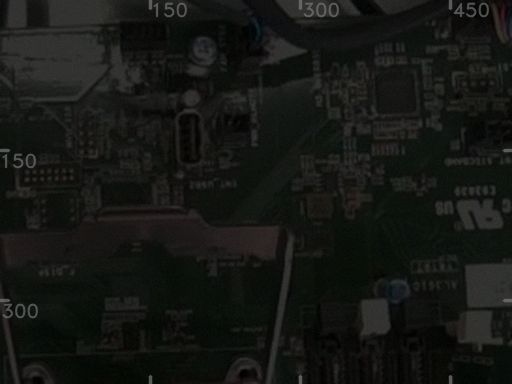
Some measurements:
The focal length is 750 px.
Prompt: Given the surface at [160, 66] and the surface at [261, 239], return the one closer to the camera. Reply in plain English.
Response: For the surface at [160, 66] versus the surface at [261, 239], closer to the camera is the surface at [261, 239].

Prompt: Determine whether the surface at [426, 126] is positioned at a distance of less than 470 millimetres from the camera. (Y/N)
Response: Y

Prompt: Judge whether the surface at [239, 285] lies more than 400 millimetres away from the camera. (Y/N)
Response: N

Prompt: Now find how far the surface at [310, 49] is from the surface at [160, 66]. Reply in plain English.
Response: The surface at [160, 66] and the surface at [310, 49] are 41 millimetres apart.

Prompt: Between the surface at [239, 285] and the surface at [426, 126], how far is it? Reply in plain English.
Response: A string stretched from the surface at [426, 126] to the surface at [239, 285] would measure 67 millimetres.

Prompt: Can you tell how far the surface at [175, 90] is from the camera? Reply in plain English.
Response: Seen from the camera, the surface at [175, 90] lies at a depth of 204 millimetres.

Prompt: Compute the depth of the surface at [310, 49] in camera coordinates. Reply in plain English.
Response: Along the camera's viewing axis, the surface at [310, 49] is 212 millimetres out.

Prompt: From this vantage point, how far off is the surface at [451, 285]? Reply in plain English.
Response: The surface at [451, 285] lies at roughly 209 millimetres from the camera.

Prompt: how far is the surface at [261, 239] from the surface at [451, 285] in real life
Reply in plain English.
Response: The 3D distance between the surface at [451, 285] and the surface at [261, 239] comes to 76 millimetres.

